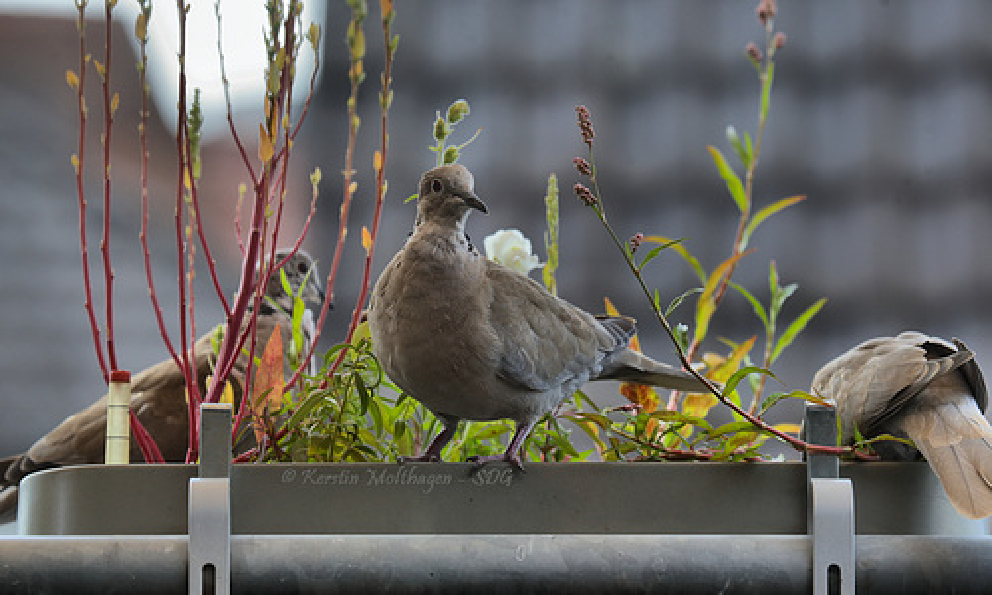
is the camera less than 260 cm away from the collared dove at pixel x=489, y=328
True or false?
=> True.
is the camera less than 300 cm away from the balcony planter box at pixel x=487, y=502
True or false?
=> True.
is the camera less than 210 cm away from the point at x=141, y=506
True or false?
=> True.
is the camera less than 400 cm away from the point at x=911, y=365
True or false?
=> True.
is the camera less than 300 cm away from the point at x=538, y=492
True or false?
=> True.
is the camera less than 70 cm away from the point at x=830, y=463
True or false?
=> False.
